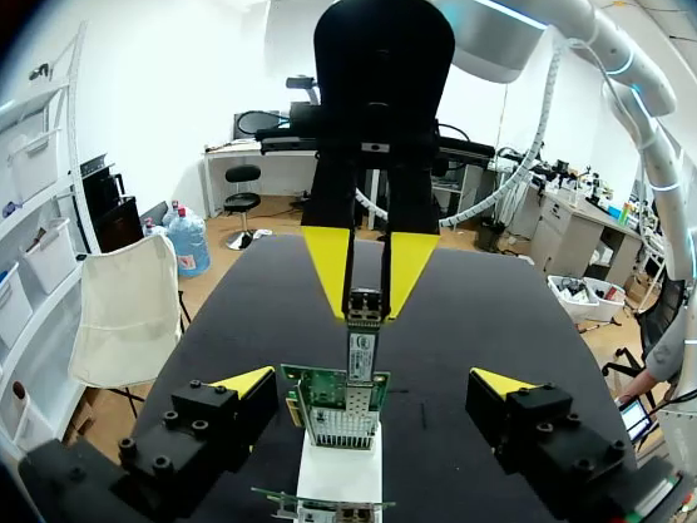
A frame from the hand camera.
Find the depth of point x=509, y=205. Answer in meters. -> 2.112 m.
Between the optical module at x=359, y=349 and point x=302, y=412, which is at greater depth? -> Point x=302, y=412.
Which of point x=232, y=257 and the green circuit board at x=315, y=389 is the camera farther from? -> Point x=232, y=257.
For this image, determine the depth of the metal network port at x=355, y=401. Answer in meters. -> 0.156 m.
